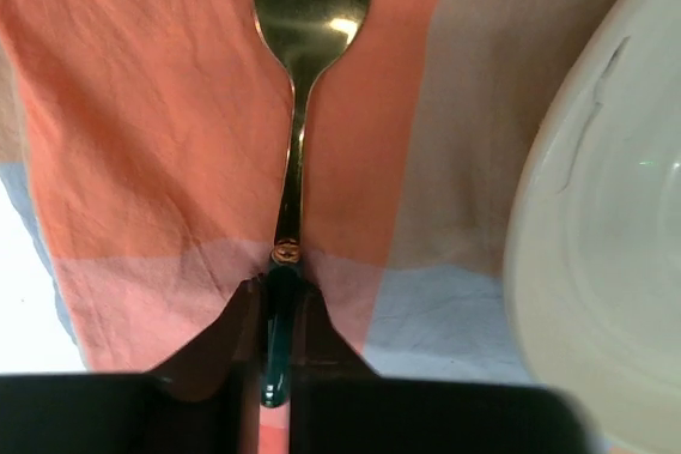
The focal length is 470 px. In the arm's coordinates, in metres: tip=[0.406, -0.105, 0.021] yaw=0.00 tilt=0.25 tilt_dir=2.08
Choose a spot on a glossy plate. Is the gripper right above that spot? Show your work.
Glossy plate: pixel (591, 280)
Spot straight below the gripper: (278, 296)
Error right in the picture ≈ 0.087 m
Error up in the picture ≈ 0.020 m
Picture right, in the arm's axes = (cos(yaw), sin(yaw)) = (cos(0.00), sin(0.00)) = (1.000, 0.000)
Picture up, in the arm's axes = (-sin(yaw), cos(yaw)) = (0.000, 1.000)
Move = error right * picture right + error up * picture up = 0.087 * (1.000, 0.000) + 0.020 * (0.000, 1.000) = (0.087, 0.020) m
New position = tip + move = (0.406, -0.105) + (0.087, 0.020) = (0.493, -0.085) m
Length of the move = sqrt(0.087^2 + 0.020^2) = 0.089 m
Lined up (within 0.02 m)? 0.089 >= 0.02, so no
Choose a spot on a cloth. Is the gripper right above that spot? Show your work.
Cloth: pixel (115, 74)
Spot straight below the gripper: (278, 296)
Error right in the picture ≈ -0.033 m
Error up in the picture ≈ 0.072 m
Picture right, in the arm's axes = (cos(yaw), sin(yaw)) = (cos(0.00), sin(0.00)) = (1.000, 0.000)
Picture up, in the arm's axes = (-sin(yaw), cos(yaw)) = (0.000, 1.000)
Move = error right * picture right + error up * picture up = -0.033 * (1.000, 0.000) + 0.072 * (0.000, 1.000) = (-0.033, 0.072) m
New position = tip + move = (0.406, -0.105) + (-0.033, 0.072) = (0.373, -0.033) m
Length of the move = sqrt((-0.033)^2 + 0.072^2) = 0.079 m
Lined up (within 0.02 m)? 0.079 >= 0.02, so no
